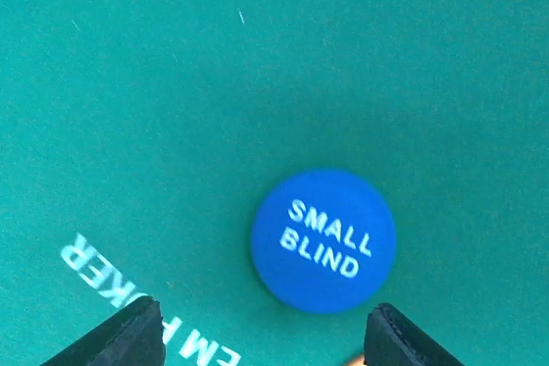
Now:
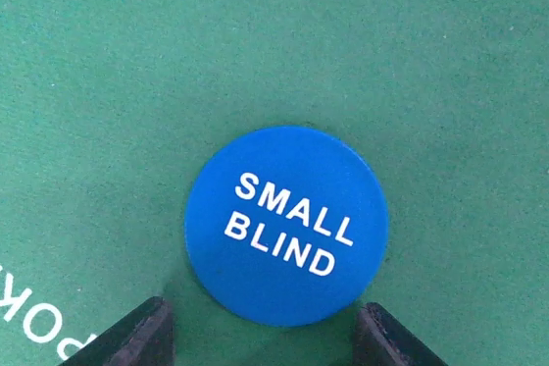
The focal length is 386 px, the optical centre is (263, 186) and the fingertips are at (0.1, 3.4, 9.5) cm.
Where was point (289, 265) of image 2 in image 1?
[326, 268]
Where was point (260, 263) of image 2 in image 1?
[305, 266]
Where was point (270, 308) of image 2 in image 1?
[312, 299]
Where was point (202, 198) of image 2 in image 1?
[264, 217]
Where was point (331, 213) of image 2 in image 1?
[356, 230]
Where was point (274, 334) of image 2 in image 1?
[312, 320]
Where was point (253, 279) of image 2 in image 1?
[300, 278]
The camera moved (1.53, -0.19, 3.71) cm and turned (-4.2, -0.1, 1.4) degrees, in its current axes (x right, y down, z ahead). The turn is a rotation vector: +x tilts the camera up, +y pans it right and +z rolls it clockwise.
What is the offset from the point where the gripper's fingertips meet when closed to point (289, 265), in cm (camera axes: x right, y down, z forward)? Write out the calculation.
Same point in image 1: (326, 268)
Lens distortion: small
Corrected for the turn = (326, 268) rotated by (4.2, 0.1, -1.4) degrees = (328, 237)
Parallax in x = 328 − 289 = 39 px
Pixels from centre = 328 − 263 = 65 px
Depth = (focal length × move right − pixels from centre × move ahead) ÷ parallax = (386 × 1.53 − 65 × 3.71) ÷ 39 = (590.58 − 241.15) ÷ 39 = 349.43 ÷ 39 = 9.0 cm
Right of the camera = (x − centre x) × depth ÷ focal length = (289 − 263) × 9.0 ÷ 386 = 0.6 cm
Down from the camera = (y − centre y) × depth ÷ focal length = (265 − 186) × 9.0 ÷ 386 = 1.8 cm
Offset = (right, down, depth) − fingertips = (0.6, 1.8, 9.0) − (0.1, 3.4, 9.5) = (0.5, -1.6, -0.5) cm
Is that point where the fingertips would close? maybe
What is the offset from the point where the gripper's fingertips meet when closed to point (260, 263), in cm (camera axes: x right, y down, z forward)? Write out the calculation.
Same point in image 1: (305, 266)
Lens distortion: small
Corrected for the turn = (305, 266) rotated by (4.2, 0.1, -1.4) degrees = (307, 236)
Parallax in x = 307 − 260 = 47 px
Pixels from centre = 307 − 263 = 44 px
Depth = (focal length × move right − pixels from centre × move ahead) ÷ parallax = (386 × 1.53 − 44 × 3.71) ÷ 47 = (590.58 − 163.24) ÷ 47 = 427.34 ÷ 47 = 9.1 cm
Right of the camera = (x − centre x) × depth ÷ focal length = (260 − 263) × 9.1 ÷ 386 = -0.1 cm
Down from the camera = (y − centre y) × depth ÷ focal length = (263 − 186) × 9.1 ÷ 386 = 1.8 cm
Offset = (right, down, depth) − fingertips = (-0.1, 1.8, 9.1) − (0.1, 3.4, 9.5) = (-0.2, -1.6, -0.4) cm
Is that point where the fingertips would close? maybe
